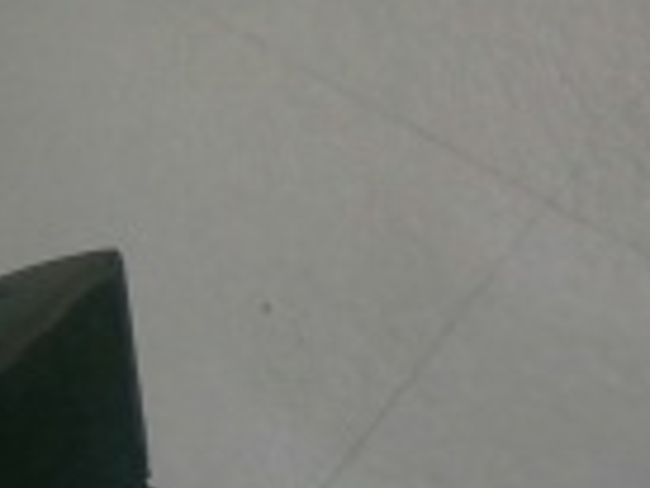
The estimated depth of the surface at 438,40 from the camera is 216 millimeters.
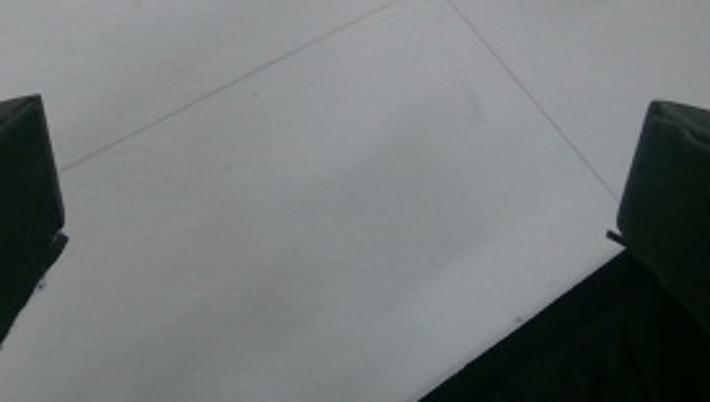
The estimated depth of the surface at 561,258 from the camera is 171 millimeters.
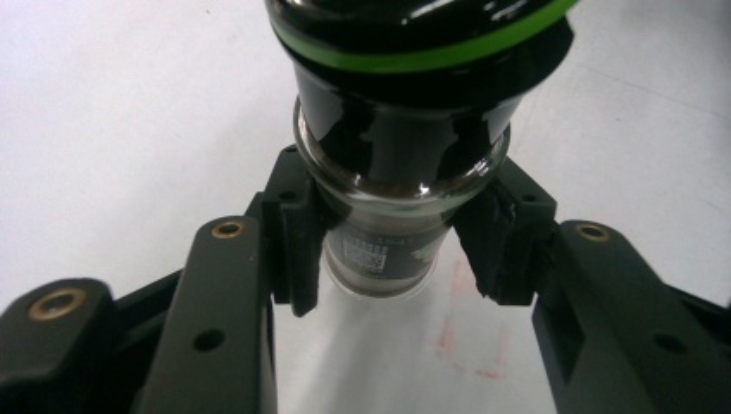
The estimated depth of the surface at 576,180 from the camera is 185 millimeters.
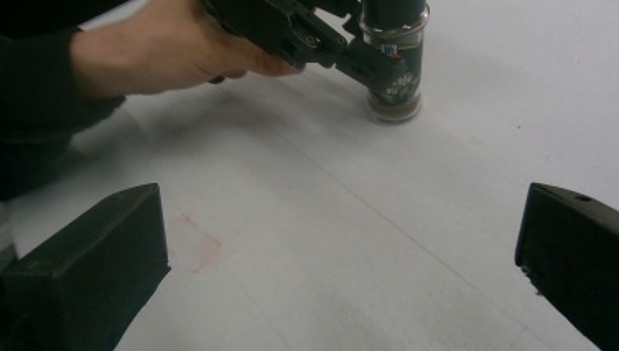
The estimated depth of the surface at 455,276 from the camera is 194 millimeters.
